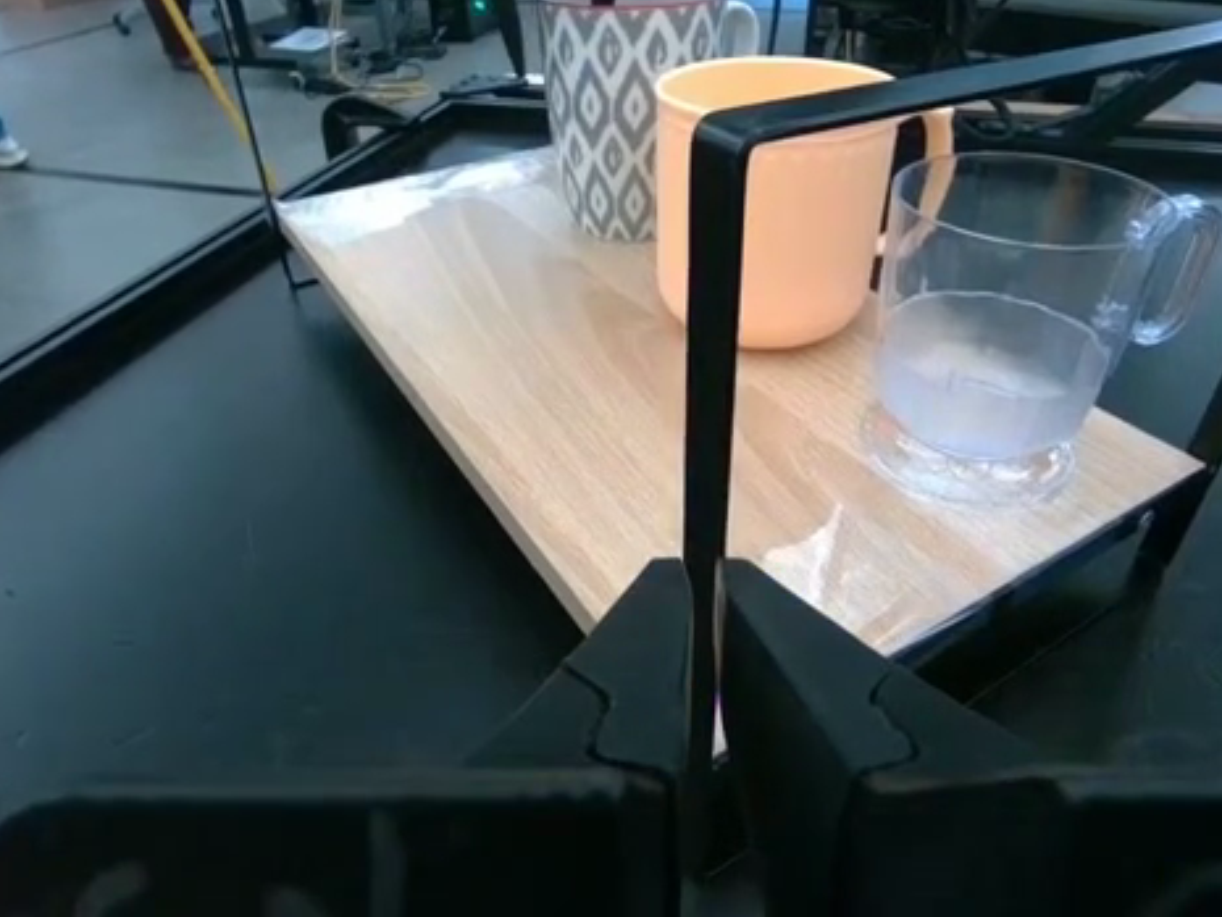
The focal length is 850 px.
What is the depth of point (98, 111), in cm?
406.6
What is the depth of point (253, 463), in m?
0.371
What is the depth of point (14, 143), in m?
3.535
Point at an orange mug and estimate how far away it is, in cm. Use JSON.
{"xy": [818, 174], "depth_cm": 27.9}
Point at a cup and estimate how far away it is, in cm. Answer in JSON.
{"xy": [1041, 274], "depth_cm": 21.1}
